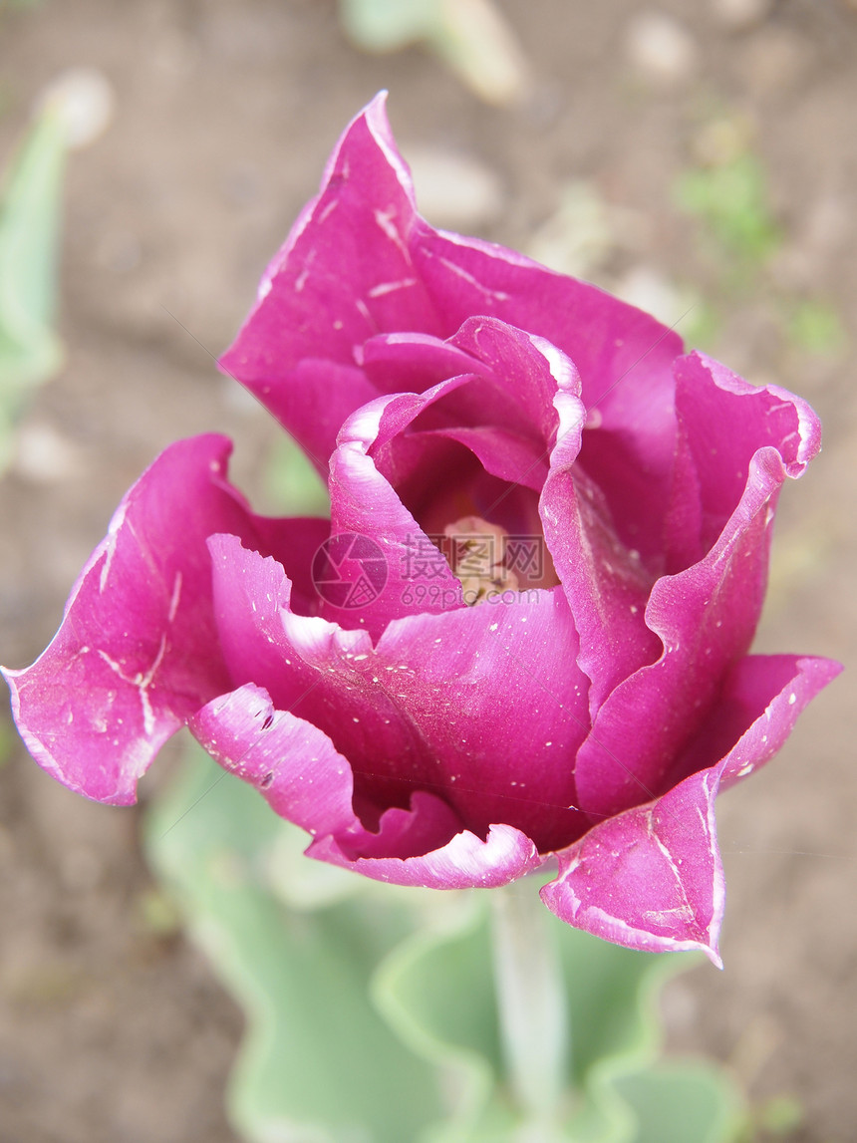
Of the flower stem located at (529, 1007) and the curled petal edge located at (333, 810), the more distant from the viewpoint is the flower stem.
